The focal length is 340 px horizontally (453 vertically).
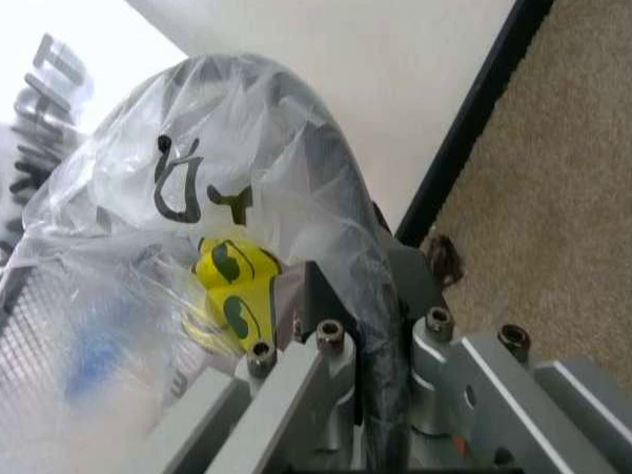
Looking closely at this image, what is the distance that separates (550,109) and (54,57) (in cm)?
48.1

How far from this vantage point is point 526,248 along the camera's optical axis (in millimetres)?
389

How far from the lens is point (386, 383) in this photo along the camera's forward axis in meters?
0.097

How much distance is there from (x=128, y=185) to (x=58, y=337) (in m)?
0.069

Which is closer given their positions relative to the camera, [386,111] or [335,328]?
[335,328]

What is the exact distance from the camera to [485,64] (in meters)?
0.425

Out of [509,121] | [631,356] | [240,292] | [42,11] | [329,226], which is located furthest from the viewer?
[509,121]

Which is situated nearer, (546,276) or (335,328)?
(335,328)

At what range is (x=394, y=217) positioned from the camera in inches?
18.77

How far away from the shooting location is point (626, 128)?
337mm

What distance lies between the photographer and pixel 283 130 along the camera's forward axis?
12.5 centimetres

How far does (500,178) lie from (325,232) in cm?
39.0

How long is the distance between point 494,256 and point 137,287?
1.291 ft

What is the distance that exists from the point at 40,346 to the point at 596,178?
46.8 cm

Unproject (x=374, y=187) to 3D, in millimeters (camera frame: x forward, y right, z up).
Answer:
(443, 75, 48)

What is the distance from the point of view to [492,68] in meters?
0.424

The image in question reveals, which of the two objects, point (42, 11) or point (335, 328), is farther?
point (42, 11)

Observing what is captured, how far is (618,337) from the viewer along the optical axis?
314mm

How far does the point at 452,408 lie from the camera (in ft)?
0.285

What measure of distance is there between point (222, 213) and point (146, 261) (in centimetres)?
5.0

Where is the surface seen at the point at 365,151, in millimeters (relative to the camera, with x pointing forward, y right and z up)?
(417, 59, 78)

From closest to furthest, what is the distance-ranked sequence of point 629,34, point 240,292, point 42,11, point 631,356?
point 240,292
point 42,11
point 631,356
point 629,34

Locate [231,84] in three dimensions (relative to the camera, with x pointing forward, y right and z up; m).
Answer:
(0.135, -0.033, 0.045)
